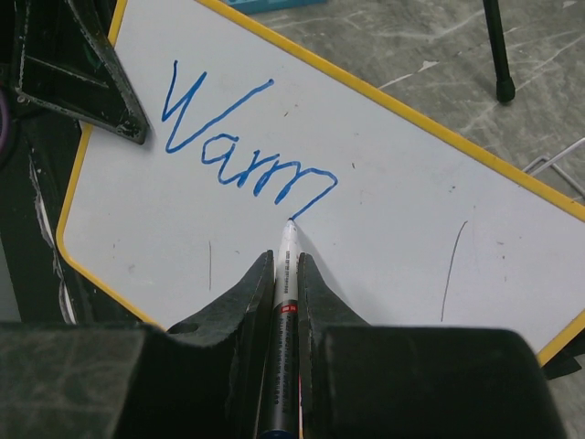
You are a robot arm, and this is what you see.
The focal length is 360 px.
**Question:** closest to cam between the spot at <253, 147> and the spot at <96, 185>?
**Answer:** spot at <253, 147>

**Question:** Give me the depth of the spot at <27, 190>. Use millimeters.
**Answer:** 416

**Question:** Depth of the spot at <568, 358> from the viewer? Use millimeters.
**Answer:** 324

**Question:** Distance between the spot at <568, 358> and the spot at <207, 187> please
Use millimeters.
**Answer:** 351

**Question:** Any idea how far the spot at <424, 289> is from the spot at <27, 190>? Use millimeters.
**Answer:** 453

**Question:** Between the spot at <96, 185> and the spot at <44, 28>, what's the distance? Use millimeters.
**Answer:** 94

